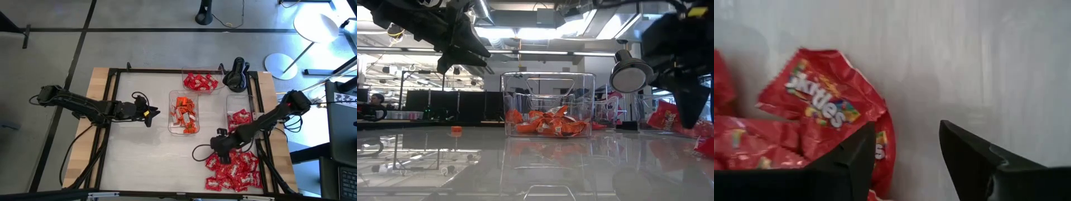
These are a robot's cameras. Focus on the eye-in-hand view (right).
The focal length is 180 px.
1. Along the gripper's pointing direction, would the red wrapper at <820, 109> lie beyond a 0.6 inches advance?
yes
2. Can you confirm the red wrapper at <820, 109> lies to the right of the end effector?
no
